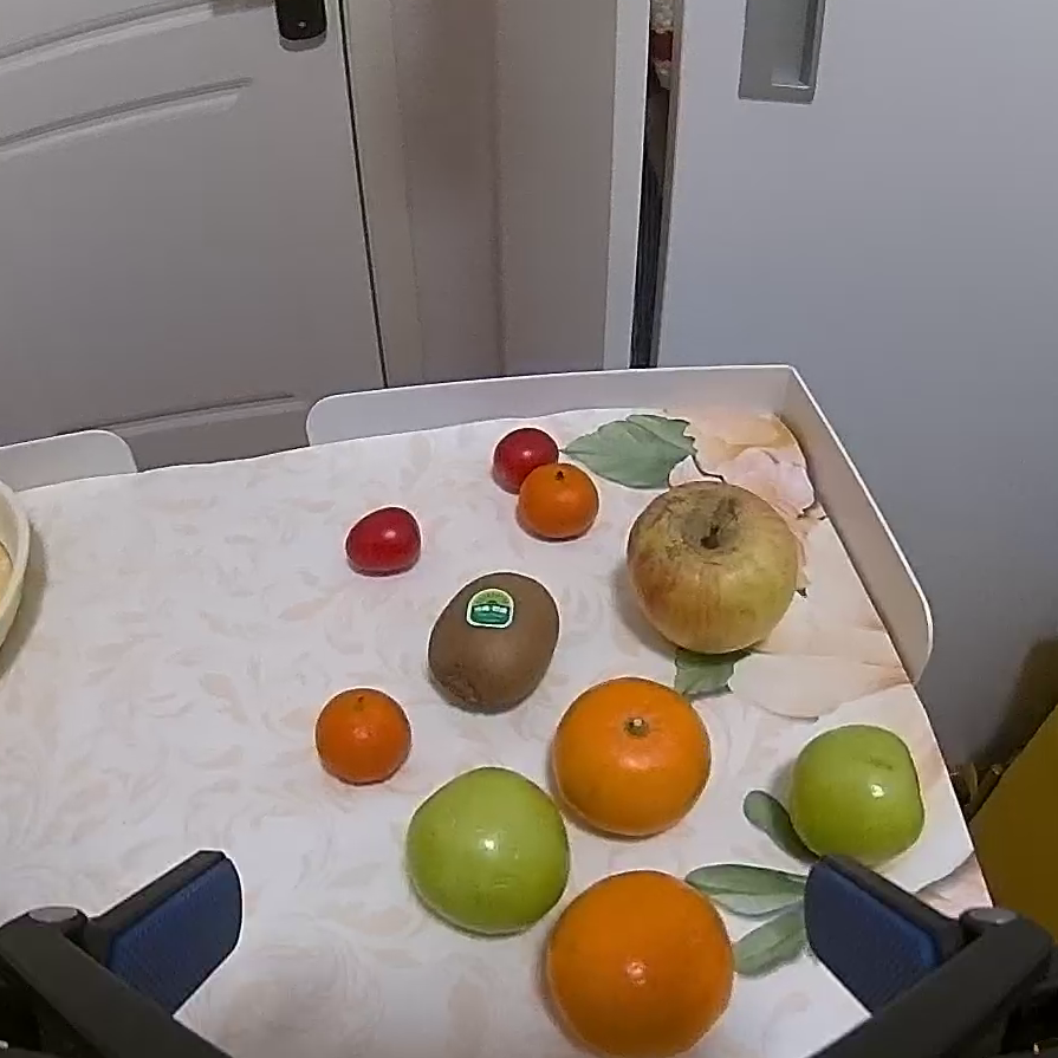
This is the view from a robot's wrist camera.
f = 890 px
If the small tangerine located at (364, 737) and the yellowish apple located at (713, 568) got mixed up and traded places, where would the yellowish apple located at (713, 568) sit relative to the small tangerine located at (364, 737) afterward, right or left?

left

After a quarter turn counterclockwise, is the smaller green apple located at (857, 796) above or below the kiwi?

above

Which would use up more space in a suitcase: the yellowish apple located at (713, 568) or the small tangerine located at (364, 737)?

the yellowish apple

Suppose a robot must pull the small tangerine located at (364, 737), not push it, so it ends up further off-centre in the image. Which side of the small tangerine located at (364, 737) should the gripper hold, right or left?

left

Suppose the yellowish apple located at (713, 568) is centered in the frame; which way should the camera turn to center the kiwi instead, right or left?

left

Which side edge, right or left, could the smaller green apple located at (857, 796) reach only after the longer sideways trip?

left

